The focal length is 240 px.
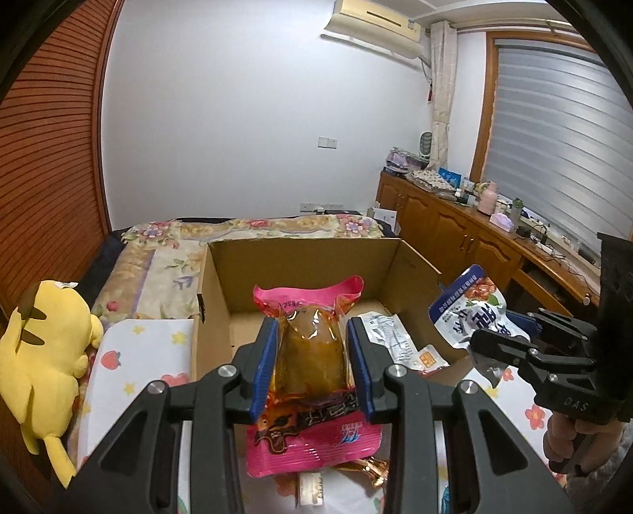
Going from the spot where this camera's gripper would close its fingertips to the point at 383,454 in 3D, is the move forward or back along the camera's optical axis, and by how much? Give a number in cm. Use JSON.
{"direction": "forward", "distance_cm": 6.4}

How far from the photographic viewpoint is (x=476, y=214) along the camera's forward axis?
1.376m

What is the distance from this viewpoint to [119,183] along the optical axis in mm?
1466

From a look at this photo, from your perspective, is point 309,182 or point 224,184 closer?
point 224,184

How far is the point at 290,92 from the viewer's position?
5.140 ft

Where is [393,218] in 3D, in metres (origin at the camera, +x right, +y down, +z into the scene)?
(0.693, -0.383, 2.048)

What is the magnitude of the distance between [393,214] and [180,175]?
1.843 meters

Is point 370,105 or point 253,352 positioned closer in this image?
point 253,352

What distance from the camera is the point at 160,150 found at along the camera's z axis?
4.845 feet

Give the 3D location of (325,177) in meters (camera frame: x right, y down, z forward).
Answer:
(0.093, -0.752, 2.077)

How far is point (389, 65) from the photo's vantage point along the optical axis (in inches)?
62.36

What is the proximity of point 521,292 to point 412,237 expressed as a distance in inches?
39.43

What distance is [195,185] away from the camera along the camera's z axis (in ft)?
5.745

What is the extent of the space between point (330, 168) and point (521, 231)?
1629mm

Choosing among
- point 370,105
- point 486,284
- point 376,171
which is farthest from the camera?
point 376,171

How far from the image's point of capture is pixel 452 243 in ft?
4.806

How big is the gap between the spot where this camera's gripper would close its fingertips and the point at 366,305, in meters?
0.307

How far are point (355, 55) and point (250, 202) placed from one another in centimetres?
161.2

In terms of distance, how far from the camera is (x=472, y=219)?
1285 mm

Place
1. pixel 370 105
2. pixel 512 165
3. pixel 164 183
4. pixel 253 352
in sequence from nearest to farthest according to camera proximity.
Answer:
pixel 253 352 < pixel 512 165 < pixel 164 183 < pixel 370 105

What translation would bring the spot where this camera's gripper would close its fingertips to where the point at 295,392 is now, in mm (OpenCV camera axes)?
(-8, 23, -34)

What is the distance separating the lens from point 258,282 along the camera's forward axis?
345 mm

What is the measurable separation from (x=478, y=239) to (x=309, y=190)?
1.451 metres

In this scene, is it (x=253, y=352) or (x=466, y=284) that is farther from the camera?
(x=466, y=284)

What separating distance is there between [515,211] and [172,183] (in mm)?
2579

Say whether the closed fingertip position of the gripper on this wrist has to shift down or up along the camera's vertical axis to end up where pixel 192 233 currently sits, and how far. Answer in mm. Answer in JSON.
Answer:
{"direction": "up", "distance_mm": 176}

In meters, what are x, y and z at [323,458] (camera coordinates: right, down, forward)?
(0.004, 0.097, 0.091)
